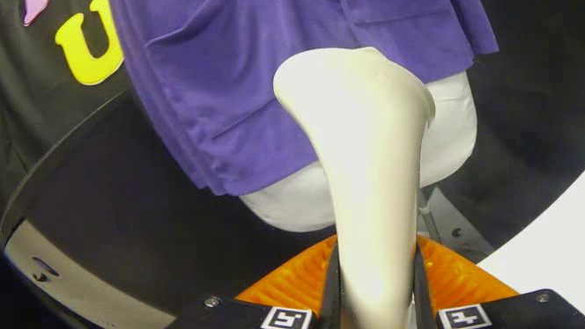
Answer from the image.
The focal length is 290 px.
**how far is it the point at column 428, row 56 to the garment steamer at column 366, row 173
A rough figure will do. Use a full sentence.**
Going straight from the point at column 428, row 56 to the garment steamer at column 366, row 173 covers 23 cm.

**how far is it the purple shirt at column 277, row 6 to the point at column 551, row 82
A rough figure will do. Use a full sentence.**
Going straight from the purple shirt at column 277, row 6 to the point at column 551, row 82 covers 65 cm.

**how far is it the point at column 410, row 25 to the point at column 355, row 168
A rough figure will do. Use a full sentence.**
Going straight from the point at column 410, row 25 to the point at column 355, row 168 covers 23 cm.

